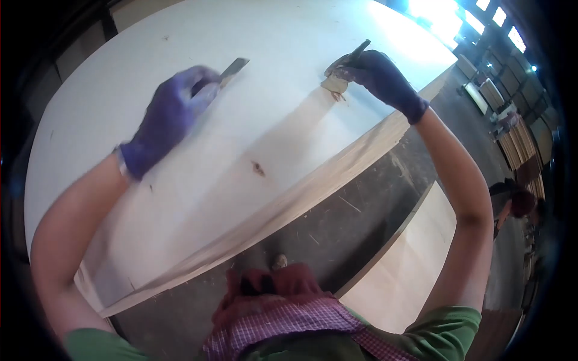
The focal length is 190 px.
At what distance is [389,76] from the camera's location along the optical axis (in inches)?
7.80

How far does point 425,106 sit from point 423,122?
24 mm

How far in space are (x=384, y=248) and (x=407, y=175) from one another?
3.053 feet

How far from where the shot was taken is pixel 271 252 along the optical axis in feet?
4.387

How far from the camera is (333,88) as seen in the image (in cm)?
26.5

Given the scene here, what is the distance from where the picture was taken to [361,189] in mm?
1549

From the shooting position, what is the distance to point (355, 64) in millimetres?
222

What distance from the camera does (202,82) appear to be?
19.9 cm

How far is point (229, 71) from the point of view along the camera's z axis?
22.2 centimetres

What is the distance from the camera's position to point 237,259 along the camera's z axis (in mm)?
1275

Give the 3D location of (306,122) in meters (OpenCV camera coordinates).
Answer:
(0.032, -0.072, 0.247)

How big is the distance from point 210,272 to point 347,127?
1.412 m

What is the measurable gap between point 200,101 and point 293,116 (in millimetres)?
128

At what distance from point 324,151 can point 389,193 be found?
1.673m

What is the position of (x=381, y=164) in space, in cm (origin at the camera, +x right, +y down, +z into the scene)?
(98.1, -11.0, 167.7)

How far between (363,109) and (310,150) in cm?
12.9

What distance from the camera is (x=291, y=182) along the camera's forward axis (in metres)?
0.216

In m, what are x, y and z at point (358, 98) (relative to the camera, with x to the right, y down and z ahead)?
(0.130, -0.131, 0.280)
